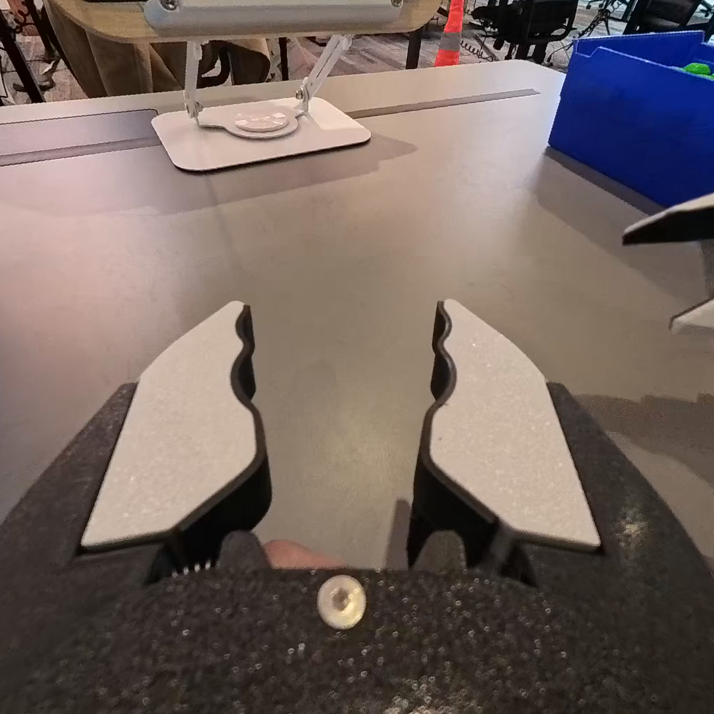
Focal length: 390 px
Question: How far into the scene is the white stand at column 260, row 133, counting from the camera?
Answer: roughly 16.5 in

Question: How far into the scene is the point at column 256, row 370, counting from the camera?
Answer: roughly 8.8 in

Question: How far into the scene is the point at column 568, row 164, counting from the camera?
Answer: roughly 16.9 in

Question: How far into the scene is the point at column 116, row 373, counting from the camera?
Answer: roughly 8.5 in

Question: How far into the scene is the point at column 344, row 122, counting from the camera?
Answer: roughly 18.1 in

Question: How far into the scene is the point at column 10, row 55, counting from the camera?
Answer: roughly 66.6 in

